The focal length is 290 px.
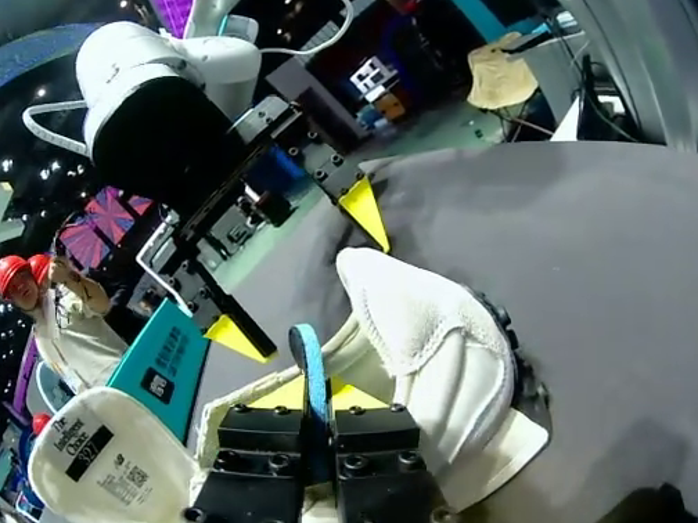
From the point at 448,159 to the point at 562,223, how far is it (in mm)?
272

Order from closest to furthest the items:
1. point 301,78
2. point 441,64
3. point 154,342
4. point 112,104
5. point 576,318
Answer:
point 112,104 → point 576,318 → point 154,342 → point 441,64 → point 301,78

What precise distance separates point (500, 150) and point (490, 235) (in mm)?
171

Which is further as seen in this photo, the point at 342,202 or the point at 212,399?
the point at 212,399

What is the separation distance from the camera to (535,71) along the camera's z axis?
738 mm

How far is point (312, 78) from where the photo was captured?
4601 millimetres

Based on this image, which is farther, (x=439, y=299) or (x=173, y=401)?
(x=173, y=401)

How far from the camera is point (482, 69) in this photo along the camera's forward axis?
1601 millimetres

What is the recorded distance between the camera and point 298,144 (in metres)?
0.151

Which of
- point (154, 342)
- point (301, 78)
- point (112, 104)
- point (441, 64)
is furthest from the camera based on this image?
point (301, 78)

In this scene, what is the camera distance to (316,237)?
1.951ft

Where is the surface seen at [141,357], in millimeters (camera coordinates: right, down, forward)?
(-345, 159, 382)

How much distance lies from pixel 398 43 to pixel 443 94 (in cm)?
115.0

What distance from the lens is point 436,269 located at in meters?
0.259

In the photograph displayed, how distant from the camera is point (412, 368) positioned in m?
0.093

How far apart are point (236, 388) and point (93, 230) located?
6382 millimetres

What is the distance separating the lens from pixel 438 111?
379.1 cm

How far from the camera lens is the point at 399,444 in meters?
0.067

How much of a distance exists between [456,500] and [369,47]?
541.7 cm

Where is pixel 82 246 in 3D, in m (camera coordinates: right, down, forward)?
(-5.285, -0.364, 4.033)

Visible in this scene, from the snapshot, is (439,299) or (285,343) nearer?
(439,299)

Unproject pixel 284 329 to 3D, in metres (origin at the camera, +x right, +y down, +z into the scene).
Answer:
(-0.088, 0.094, 0.387)

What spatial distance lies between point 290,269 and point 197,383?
291 mm
